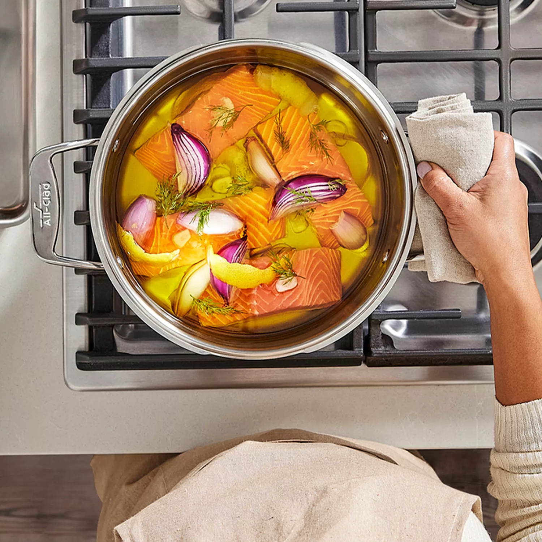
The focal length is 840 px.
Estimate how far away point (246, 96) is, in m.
0.743
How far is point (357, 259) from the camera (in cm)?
75.8
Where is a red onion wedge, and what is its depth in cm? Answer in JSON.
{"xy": [305, 193], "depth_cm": 74.0}
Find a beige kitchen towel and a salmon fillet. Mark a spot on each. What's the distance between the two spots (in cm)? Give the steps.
Beige kitchen towel: pixel (460, 161), depth ~ 69.8 cm
Salmon fillet: pixel (296, 298), depth ~ 75.3 cm
Gap across the image ~ 17.7 cm
Depth gap = 75.3 - 69.8 = 5.5 cm
Distance = sqrt(gap across the image**2 + depth gap**2) = sqrt(17.7**2 + 5.5**2) = 18.5 cm
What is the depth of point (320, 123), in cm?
74.5
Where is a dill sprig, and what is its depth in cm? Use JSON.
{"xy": [212, 307], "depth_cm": 74.7}
